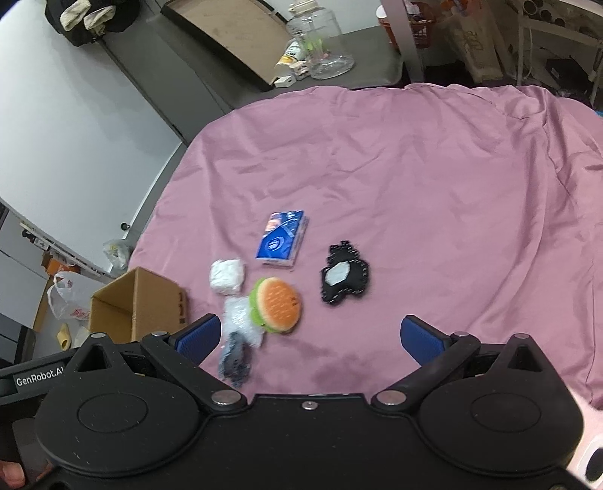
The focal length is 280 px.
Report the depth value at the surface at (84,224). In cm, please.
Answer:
105.0
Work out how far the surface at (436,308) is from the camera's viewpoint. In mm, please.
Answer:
243
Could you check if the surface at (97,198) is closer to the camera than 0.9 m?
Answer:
no
